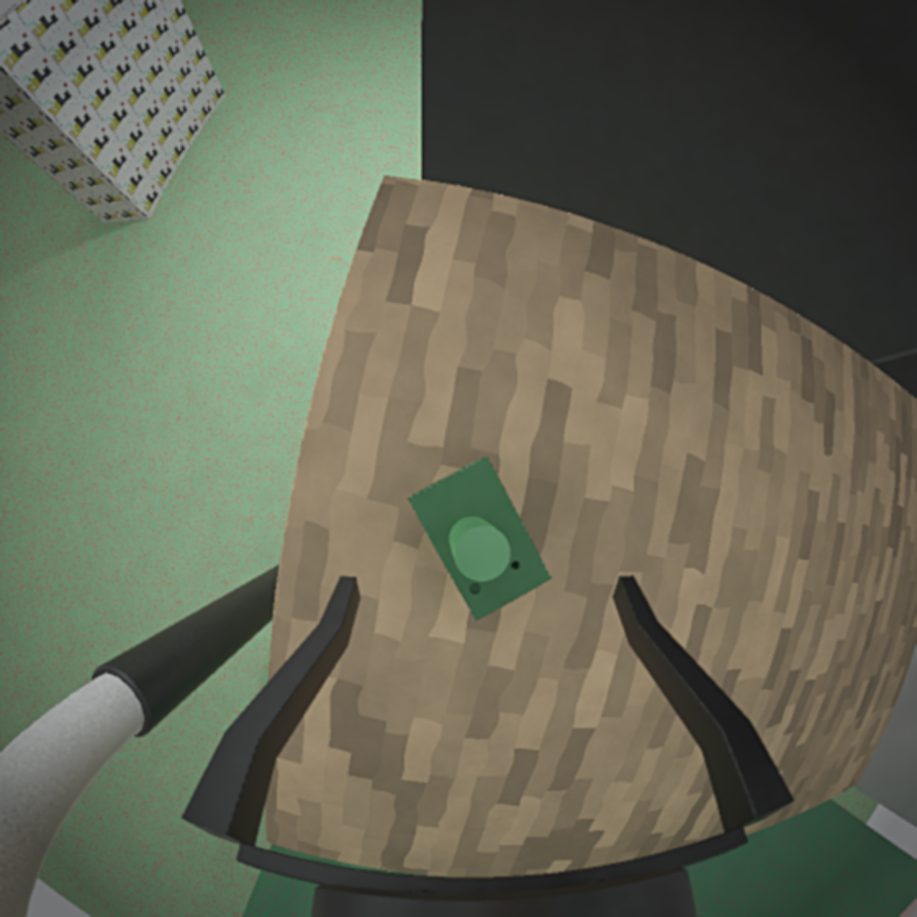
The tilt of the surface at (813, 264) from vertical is 0°.
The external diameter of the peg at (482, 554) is 0.030 m.
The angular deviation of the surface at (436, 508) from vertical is 90°.
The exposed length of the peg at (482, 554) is 0.055 m.
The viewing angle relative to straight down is 5°.
